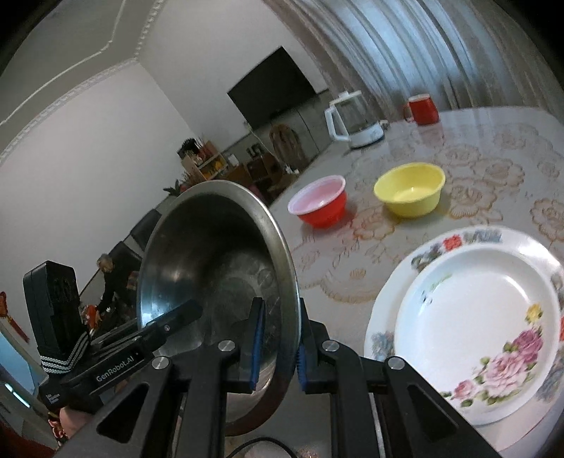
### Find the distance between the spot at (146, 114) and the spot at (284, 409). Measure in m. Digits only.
3.80

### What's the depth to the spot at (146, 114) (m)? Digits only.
2.47

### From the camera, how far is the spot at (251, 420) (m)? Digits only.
0.09

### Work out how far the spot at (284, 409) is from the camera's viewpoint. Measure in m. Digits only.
0.17

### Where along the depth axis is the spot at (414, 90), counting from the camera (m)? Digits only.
1.07

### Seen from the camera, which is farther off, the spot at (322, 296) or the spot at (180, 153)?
spot at (180, 153)

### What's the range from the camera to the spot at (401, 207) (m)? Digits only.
0.25

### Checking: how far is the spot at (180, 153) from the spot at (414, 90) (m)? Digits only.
3.08

